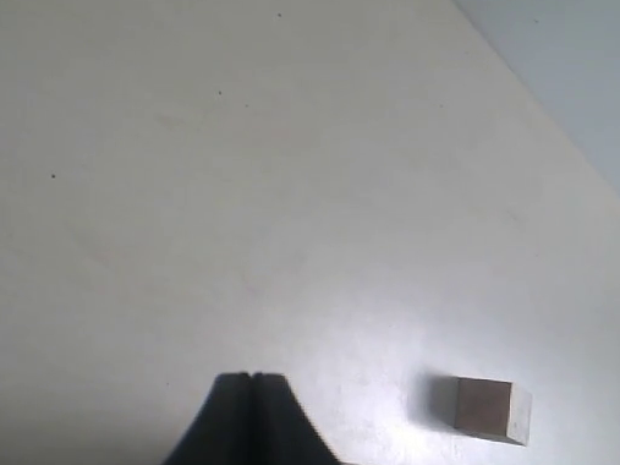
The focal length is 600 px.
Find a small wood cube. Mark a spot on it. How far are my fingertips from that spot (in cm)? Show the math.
Where the fingertips would meet: at (257, 418), depth: about 12.0 cm
Small wood cube: at (492, 408), depth: about 44.0 cm
Ahead = object depth - fingertip depth = 44.0 - 12.0 = 32.0 cm
Right of the fingertips: about 17.4 cm
Down from the fingertips: about 7.7 cm
Straight-line distance = sqrt(ahead^2 + right^2 + down^2) = sqrt(32.0^2 + 17.4^2 + 7.7^2) = 37.2 cm
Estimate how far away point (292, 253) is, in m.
0.33
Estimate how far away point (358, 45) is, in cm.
38.8
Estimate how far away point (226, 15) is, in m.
0.30
